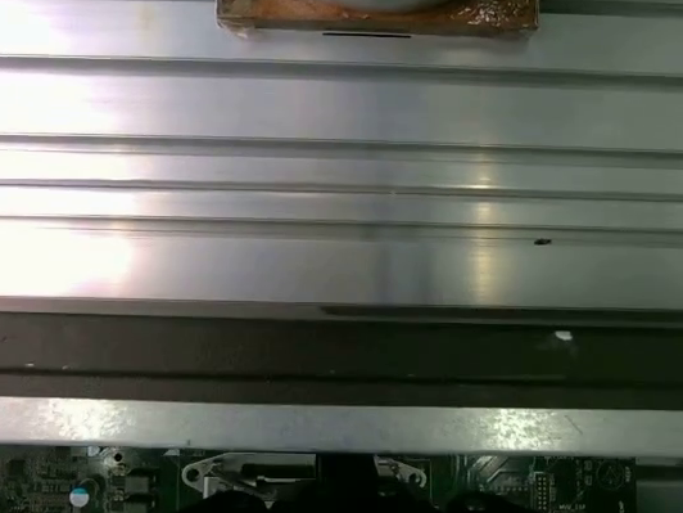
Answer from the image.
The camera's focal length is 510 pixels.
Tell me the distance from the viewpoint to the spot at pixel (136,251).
24.6 cm

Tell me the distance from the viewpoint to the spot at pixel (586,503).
22.3 cm

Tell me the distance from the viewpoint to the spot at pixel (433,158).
25.9 cm

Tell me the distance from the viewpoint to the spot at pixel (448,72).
26.0 cm

